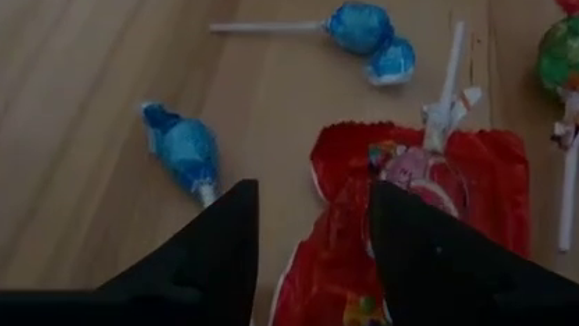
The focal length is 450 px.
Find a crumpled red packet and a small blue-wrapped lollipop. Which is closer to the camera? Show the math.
Crumpled red packet: at (334, 254), depth ≈ 12.8 cm
Small blue-wrapped lollipop: at (180, 146), depth ≈ 15.1 cm
Compare the depths: 12.8 < 15.1
Closer to the camera: crumpled red packet
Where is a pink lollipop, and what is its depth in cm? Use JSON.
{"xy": [422, 172], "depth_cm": 12.9}
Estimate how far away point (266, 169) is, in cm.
16.1
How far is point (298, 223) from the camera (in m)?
0.148
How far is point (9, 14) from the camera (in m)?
0.225
